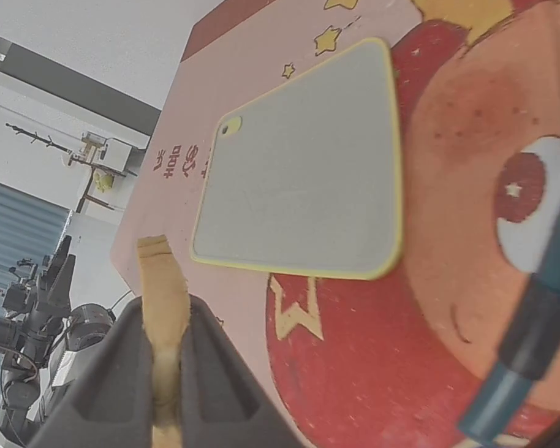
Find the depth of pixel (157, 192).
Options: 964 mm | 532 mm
532 mm
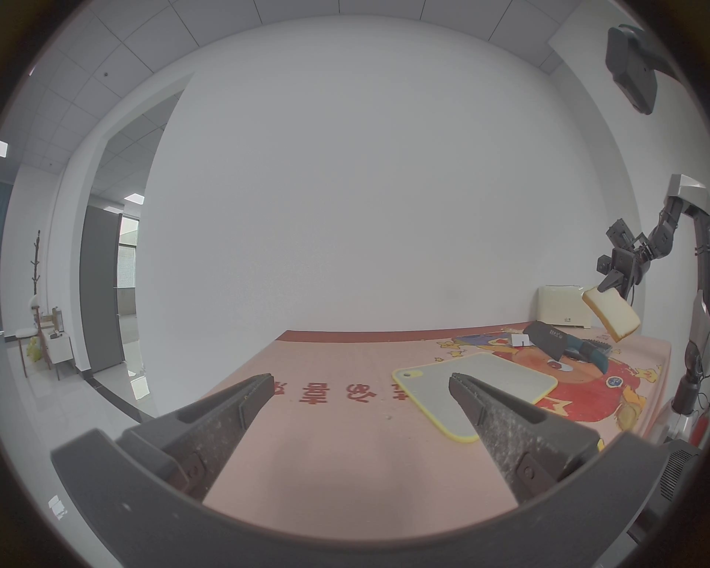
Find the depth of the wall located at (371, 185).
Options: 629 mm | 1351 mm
629 mm
